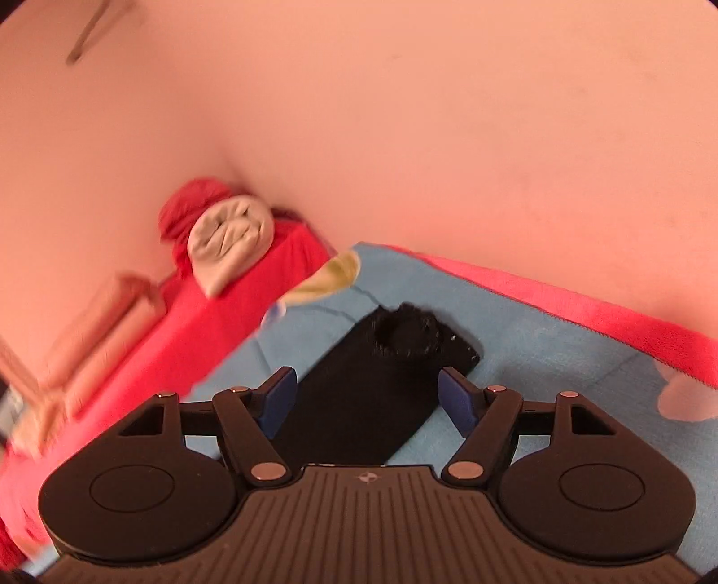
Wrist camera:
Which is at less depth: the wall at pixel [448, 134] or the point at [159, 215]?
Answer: The wall at pixel [448, 134] is the nearer one.
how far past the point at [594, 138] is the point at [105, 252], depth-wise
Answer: Estimated 972 millimeters.
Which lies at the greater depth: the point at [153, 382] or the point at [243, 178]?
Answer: Farther: the point at [243, 178]
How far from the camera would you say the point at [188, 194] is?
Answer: I'd say 1099 millimeters.
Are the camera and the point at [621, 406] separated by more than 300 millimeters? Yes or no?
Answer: no
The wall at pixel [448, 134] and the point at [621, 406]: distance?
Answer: Roughly 254 millimeters.
